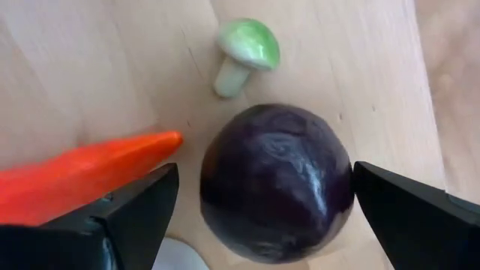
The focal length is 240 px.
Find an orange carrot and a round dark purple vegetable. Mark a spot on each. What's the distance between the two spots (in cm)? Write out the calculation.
Orange carrot: at (49, 187), depth ≈ 10.1 cm
Round dark purple vegetable: at (277, 193), depth ≈ 8.1 cm
Offset in the image plane ≈ 9.2 cm
Depth offset = 10.1 − 8.1 = 2.0 cm
Distance = √(offset in the image plane² + depth offset²) = √(9.2² + 2.0²) = 9.4 cm
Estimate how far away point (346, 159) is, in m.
0.096
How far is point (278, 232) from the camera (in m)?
0.082
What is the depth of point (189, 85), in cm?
12.2
